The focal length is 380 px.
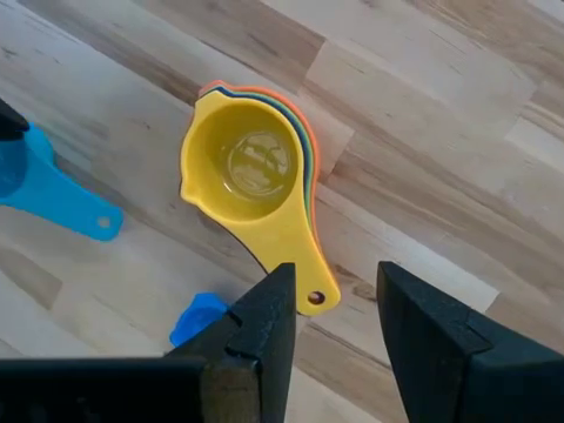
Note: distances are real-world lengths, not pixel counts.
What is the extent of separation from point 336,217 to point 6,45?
29.6cm

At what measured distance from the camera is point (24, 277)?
0.339 meters

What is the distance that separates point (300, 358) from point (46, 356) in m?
0.227

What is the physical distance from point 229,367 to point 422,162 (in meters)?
0.243

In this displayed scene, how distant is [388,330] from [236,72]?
9.20 inches

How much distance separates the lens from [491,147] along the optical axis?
0.246 meters

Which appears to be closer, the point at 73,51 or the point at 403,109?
the point at 403,109

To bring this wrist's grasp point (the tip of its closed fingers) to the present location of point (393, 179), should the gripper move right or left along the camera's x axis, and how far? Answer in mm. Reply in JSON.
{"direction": "right", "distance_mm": 61}

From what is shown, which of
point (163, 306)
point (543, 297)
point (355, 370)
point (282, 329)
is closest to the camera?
point (282, 329)

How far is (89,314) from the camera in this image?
32.9 cm

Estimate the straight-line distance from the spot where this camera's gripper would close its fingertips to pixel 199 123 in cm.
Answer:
14.6

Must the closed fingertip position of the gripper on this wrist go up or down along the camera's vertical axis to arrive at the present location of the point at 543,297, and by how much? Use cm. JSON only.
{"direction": "down", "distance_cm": 4.1}

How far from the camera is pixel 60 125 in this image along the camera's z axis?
12.33 inches

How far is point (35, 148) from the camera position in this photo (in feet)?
0.952

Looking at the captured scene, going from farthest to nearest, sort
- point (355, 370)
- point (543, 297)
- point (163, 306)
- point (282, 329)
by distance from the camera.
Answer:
point (163, 306) → point (355, 370) → point (543, 297) → point (282, 329)

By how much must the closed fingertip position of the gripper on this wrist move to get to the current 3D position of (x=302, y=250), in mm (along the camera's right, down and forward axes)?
(-5, 4, 111)

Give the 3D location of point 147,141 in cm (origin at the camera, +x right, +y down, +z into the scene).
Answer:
(-10.3, -5.4, 29.9)

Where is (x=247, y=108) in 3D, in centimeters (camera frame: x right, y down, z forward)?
(-1.9, -5.9, 21.8)

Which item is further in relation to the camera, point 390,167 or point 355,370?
point 355,370

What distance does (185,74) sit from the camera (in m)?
0.286

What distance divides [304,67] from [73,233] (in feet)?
0.752

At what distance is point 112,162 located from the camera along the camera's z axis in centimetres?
30.7

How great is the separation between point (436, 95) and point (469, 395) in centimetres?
23.3

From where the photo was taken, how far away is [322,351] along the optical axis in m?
0.289

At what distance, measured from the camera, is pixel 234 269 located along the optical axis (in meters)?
0.296

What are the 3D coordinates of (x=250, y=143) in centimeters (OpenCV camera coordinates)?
(-2.0, -4.5, 25.6)

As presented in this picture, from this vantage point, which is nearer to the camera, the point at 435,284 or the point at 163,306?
the point at 435,284
